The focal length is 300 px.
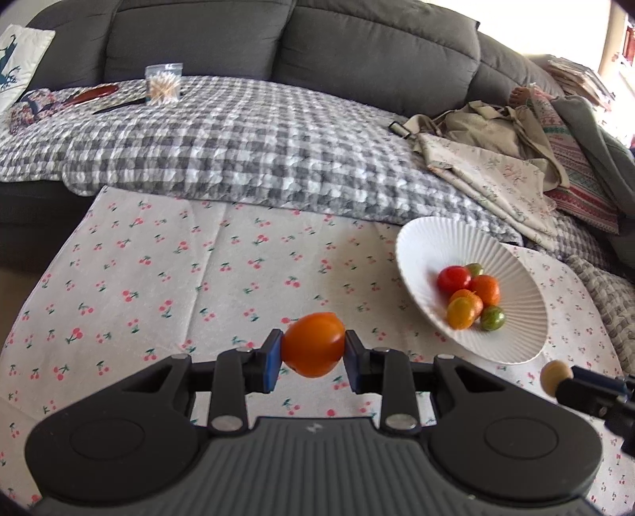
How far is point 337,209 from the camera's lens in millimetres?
373

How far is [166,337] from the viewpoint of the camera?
22.0cm

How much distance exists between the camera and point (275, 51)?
69.0 cm

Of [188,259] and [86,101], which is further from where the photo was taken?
[86,101]

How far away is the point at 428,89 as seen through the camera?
2.272 ft

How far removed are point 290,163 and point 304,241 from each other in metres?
0.11

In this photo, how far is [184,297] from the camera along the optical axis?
0.25m

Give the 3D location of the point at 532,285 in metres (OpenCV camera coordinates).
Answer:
(0.286, 0.025, 0.310)

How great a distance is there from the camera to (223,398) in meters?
0.07

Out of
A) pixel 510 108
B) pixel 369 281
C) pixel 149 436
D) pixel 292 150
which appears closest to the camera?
pixel 149 436

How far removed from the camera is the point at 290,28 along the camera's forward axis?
0.65 m

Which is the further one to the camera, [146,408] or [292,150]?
[292,150]

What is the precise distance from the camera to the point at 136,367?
194 mm

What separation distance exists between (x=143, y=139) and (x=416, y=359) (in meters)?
0.43

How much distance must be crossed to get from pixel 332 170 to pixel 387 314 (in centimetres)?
20.3

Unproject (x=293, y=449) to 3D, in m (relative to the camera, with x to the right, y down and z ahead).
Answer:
(-0.004, 0.039, 0.054)

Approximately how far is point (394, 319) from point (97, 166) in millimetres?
428

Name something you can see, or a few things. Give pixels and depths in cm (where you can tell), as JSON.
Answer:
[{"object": "dark red dish", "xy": [95, 93], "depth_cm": 53.0}, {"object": "bowl", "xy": [429, 238], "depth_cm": 34.3}, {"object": "bag", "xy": [482, 128], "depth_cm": 60.3}, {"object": "grey sofa", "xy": [278, 40], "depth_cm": 67.2}, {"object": "tan fruit", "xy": [555, 375]}, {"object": "cherry-print cloth", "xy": [179, 278], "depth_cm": 26.5}]
